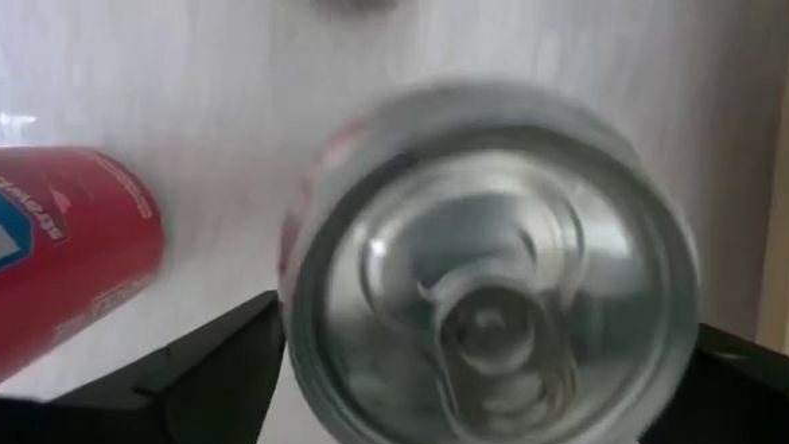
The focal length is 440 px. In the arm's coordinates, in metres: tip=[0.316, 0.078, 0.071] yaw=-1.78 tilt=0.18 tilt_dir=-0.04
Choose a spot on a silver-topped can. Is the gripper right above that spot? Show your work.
Silver-topped can: at (490, 275)
Where the gripper would land: (434, 316)
Offset right in the picture ≈ 0.006 m
Offset up in the picture ≈ 0.020 m
Picture right, in the arm's axes = (cos(yaw), sin(yaw)) = (cos(-1.78), sin(-1.78)) = (-0.208, -0.978)
Picture up, in the arm's axes = (-sin(yaw), cos(yaw)) = (0.978, -0.208)
Move = offset right × picture right + offset up × picture up = 0.006 × (-0.208, -0.978) + 0.020 × (0.978, -0.208) = (0.018, -0.010) m
Target = tip + move = (0.316, 0.078) + (0.018, -0.010) = (0.334, 0.068) m
Length of the move = √(0.018² + (-0.010)²) = 0.021 m
Lined up (within 0.02 m)? 0.021 ≥ 0.02, so no
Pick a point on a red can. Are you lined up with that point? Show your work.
Red can: at (65, 240)
Where the gripper would land: (434, 316)
Offset right in the picture ≈ -0.103 m
Offset up in the picture ≈ 0.017 m
Picture right, in the arm's axes = (cos(yaw), sin(yaw)) = (cos(-1.78), sin(-1.78)) = (-0.208, -0.978)
Picture up, in the arm's axes = (-sin(yaw), cos(yaw)) = (0.978, -0.208)
Move = offset right × picture right + offset up × picture up = -0.103 × (-0.208, -0.978) + 0.017 × (0.978, -0.208) = (0.038, 0.097) m
Target = tip + move = (0.316, 0.078) + (0.038, 0.097) = (0.354, 0.175) m
Length of the move = √(0.038² + 0.097²) = 0.104 m
Lined up (within 0.02 m)? 0.104 ≥ 0.02, so no
